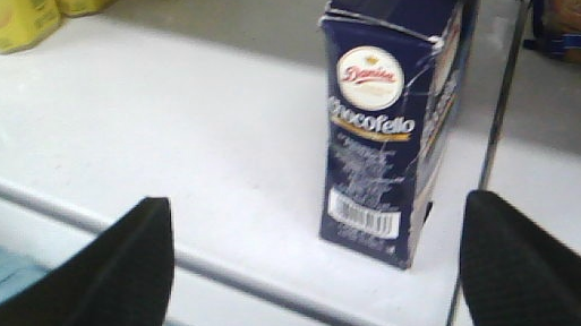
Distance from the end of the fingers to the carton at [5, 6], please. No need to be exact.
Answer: 33 cm
